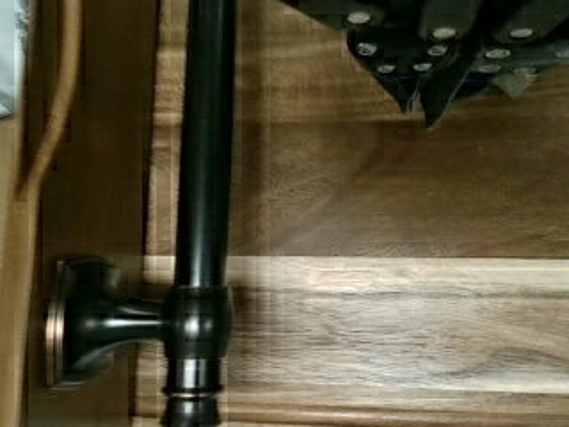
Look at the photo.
(1) Estimate the distance between the camera and point <328, 253>. Measure in cm.
Solution: 28.5 centimetres.
(2) Camera-to-point <546, 381> range, in cm?
Solution: 26.1 centimetres.
(3) is point <351, 57> closer than 50 centimetres to the camera
Yes or no?
Solution: Yes.
(4) Point <40, 242> is how far from the camera, in cm?
Solution: 20.9 centimetres.
(5) Distance of point <123, 321> relative to point <40, 242>, in cm?
Solution: 4.4 centimetres.
(6) Does the camera see point <123, 321> at a greater distance than point <272, 394>? Yes or no?
Solution: No.
(7) quick q: point <409, 214> under 10 centimetres from the cam? Yes or no?
Solution: No.
